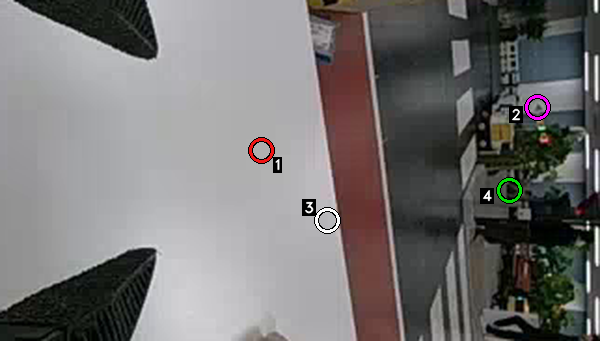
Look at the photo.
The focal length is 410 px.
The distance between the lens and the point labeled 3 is two feet.
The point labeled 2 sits thirty-six feet from the camera.
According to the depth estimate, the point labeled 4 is twenty-nine feet from the camera.
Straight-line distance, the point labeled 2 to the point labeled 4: twelve feet.
